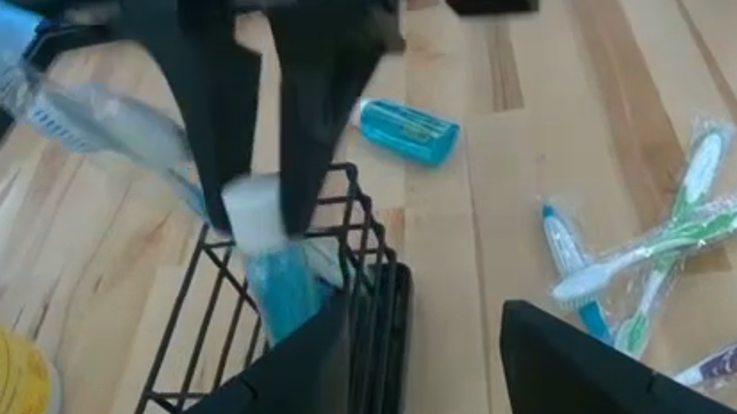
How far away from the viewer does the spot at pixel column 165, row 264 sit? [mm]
400 mm or so.
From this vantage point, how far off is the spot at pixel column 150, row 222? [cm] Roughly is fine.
Roughly 43 cm.
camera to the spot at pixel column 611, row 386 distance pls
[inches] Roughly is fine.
Estimated at 3 in.
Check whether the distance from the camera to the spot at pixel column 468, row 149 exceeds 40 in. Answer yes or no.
No
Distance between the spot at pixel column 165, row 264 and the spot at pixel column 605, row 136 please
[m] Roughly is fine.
They're about 0.31 m apart.
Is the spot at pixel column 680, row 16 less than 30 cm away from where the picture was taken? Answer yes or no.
No
